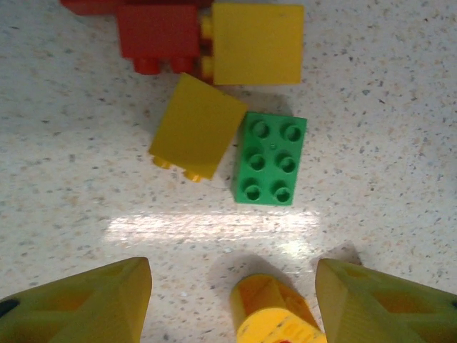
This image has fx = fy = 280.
Input: Considering only the vertical axis of the image, is the red brick @ (158, 32) down or up from the green brick @ (271, 158)?
Output: up
Input: Tell me: which way should the gripper move sideways to avoid the red brick @ (158, 32), left or right?
Output: right
Input: Pick the green brick @ (271, 158) as your reference: is the red brick @ (158, 32) to the left or to the right in the frame?
Output: left
Input: Does the red brick @ (158, 32) appear to the left or to the right of the round yellow lego @ (275, 317) in the frame?
Output: left
Input: In screen terms, is the green brick @ (271, 158) up or down from the round yellow lego @ (275, 317)?
Output: up
Input: Moving forward 7cm, would the gripper's fingertips stop short of the red brick @ (158, 32)? (yes/no)
Output: no
